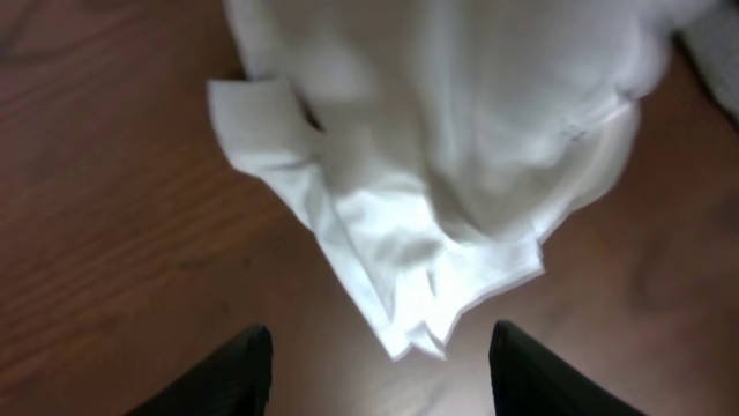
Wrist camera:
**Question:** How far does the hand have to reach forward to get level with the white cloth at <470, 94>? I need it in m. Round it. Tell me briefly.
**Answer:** 0.22 m in the pointing direction.

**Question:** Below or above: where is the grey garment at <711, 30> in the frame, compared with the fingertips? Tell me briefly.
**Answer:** The grey garment at <711, 30> appears above the fingertips in the frame.

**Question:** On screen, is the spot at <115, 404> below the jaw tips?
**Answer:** Yes.

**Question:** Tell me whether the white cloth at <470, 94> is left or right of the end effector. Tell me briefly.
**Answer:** My answer: right.

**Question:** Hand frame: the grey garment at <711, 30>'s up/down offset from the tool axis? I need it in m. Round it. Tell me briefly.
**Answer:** You need 0.07 m up.

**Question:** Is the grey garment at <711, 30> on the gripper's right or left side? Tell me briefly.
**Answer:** Right, no doubt.

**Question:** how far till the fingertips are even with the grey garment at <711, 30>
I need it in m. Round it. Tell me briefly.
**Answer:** Roughly 0.22 m ahead of the tips.

